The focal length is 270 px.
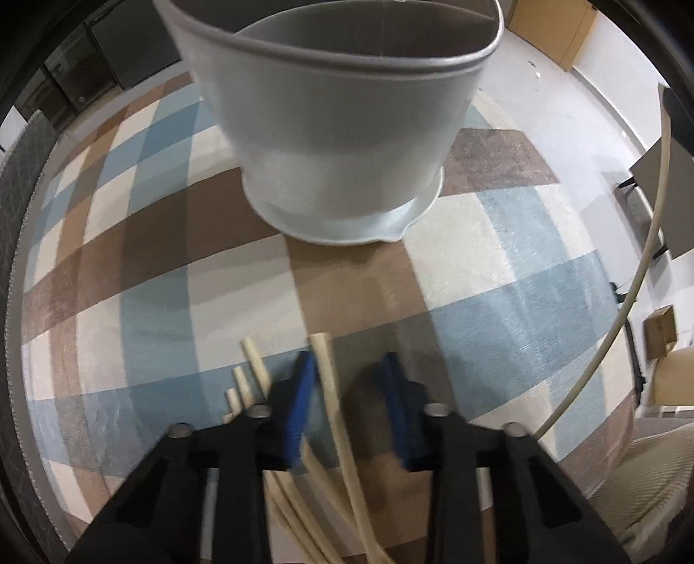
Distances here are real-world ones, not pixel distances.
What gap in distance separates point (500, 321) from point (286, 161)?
0.441ft

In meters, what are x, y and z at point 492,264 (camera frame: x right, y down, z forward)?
(0.087, -0.019, 0.143)

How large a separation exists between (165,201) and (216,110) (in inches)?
5.15

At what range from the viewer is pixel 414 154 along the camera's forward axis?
0.257 ft

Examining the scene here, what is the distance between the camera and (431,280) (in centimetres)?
14.0

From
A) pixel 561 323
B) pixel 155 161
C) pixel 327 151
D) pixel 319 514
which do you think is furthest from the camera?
pixel 155 161

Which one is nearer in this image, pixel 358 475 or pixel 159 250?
pixel 358 475

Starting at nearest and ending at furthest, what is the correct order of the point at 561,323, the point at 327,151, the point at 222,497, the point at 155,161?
the point at 222,497 < the point at 327,151 < the point at 561,323 < the point at 155,161

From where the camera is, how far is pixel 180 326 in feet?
0.43

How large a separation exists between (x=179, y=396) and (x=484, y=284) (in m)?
0.18

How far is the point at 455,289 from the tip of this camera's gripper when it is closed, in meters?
0.07

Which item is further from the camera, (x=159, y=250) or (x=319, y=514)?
(x=159, y=250)

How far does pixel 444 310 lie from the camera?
13.5 cm

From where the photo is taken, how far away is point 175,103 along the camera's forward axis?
191mm

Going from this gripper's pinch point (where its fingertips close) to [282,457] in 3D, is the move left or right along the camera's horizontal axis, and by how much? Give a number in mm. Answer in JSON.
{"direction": "left", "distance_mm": 18}

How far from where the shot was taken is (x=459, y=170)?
160 mm

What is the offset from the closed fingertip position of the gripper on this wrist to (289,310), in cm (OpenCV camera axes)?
(-2.9, -2.7, 0.4)

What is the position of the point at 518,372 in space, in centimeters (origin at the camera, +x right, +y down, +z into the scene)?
(10.0, 4.4, 12.6)

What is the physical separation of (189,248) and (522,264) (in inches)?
8.22

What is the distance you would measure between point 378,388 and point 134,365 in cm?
14.9

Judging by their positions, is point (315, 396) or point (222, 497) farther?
point (315, 396)

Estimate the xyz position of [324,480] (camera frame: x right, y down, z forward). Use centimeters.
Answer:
(-1.1, 9.3, 11.2)

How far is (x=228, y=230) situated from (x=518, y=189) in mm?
204

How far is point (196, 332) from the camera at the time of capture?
0.431 ft

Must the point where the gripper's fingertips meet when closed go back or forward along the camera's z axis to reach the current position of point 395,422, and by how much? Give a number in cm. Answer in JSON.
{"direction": "back", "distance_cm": 4.6}

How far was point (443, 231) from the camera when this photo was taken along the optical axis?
0.15 meters

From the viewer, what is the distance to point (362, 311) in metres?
0.14
